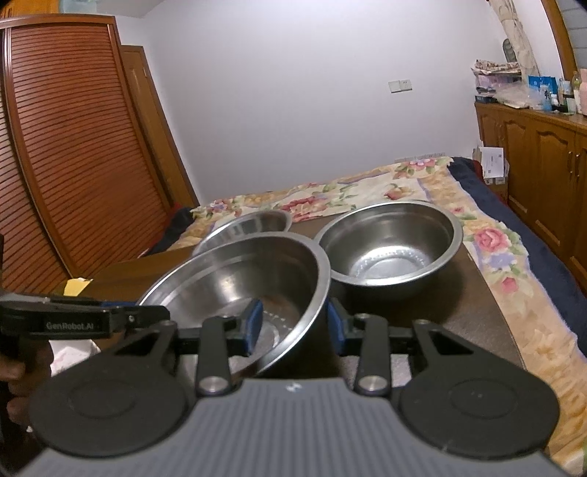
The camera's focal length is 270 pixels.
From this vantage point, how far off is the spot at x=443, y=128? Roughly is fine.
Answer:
1.7 metres
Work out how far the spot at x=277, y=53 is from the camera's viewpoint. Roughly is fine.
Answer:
1.7 metres
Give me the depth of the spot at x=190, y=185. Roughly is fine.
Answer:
2.3 metres
